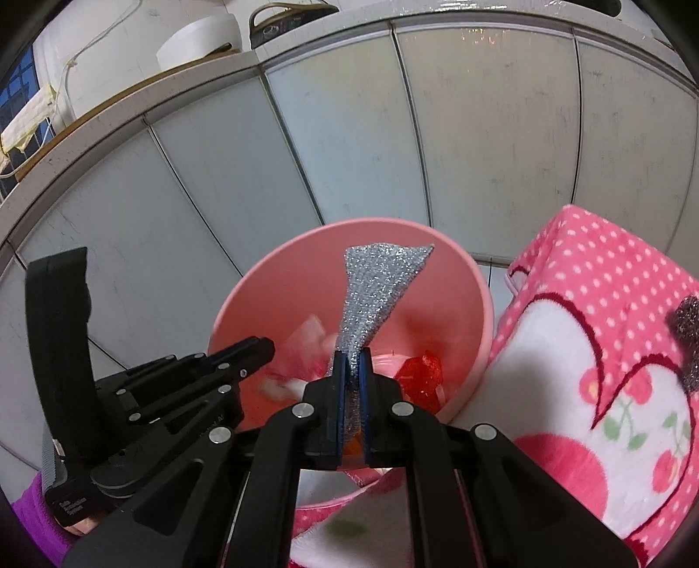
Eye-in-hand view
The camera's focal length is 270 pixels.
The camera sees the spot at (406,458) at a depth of 6.4 cm.
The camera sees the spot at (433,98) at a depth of 46.2 cm.
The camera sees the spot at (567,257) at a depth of 15.9 cm.
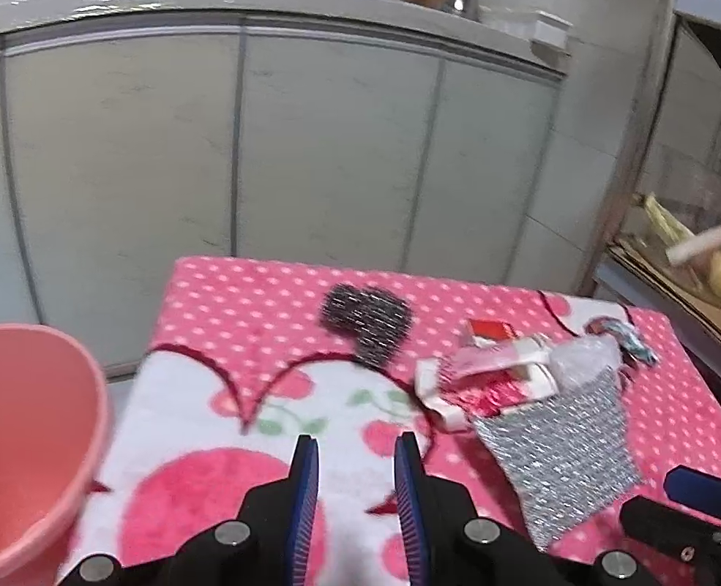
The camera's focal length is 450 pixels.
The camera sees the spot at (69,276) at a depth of 68.8 cm.
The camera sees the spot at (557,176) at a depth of 104.5 cm.
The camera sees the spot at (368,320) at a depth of 31.5 cm.
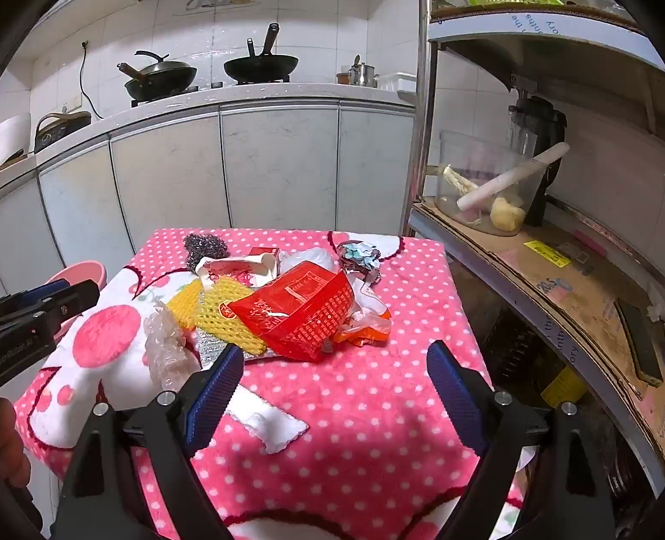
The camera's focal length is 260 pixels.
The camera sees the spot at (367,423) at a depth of 17.7 cm.
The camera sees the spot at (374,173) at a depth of 95.0 cm.
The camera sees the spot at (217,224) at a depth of 84.3 cm.
